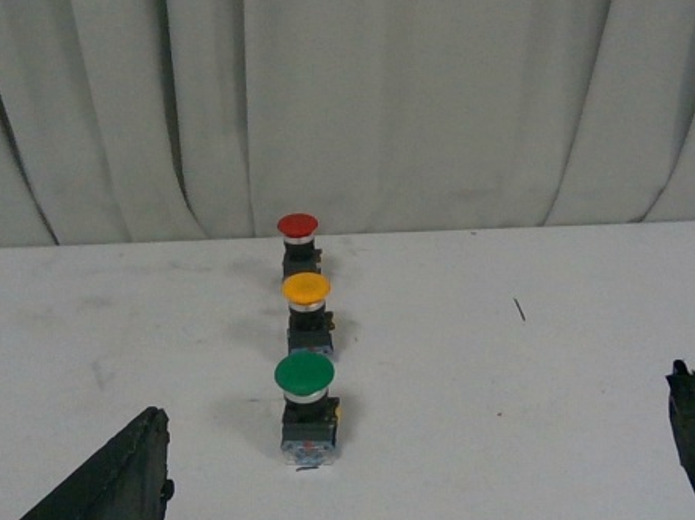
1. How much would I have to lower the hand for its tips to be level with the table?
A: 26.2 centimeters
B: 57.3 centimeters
A
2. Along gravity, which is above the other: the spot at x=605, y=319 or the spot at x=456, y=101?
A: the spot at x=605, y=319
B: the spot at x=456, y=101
B
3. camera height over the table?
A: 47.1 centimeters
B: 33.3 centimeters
B
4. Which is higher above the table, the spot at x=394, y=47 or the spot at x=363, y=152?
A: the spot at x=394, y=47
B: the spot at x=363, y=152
A
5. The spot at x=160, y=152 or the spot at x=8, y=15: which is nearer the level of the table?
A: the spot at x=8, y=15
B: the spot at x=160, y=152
B
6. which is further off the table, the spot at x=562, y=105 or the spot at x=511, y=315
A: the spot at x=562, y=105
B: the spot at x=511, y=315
A
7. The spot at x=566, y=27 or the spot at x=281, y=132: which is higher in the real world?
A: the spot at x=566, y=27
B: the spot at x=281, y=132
A
